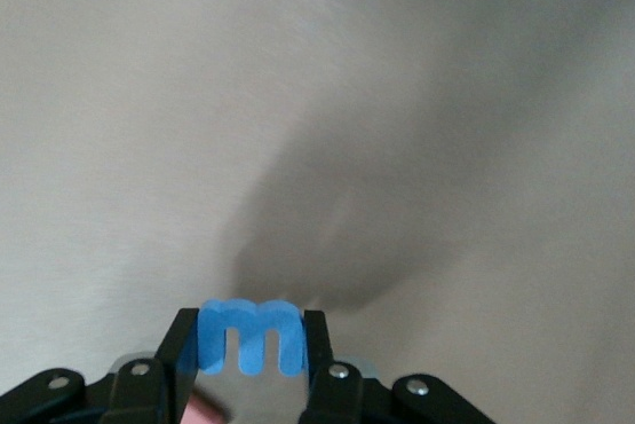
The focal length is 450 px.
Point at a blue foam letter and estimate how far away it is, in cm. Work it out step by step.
Pixel: (278, 315)
Endpoints: (251, 303), (251, 375)
Size in pixels = 375 - 303 = 72 px
Real size ≈ 2.4 cm
Depth = focal length * real size / size in pixels = 450 * 2.4 / 72 = 15.0 cm
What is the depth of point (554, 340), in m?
0.17
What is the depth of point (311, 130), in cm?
17.0
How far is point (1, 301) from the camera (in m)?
0.18
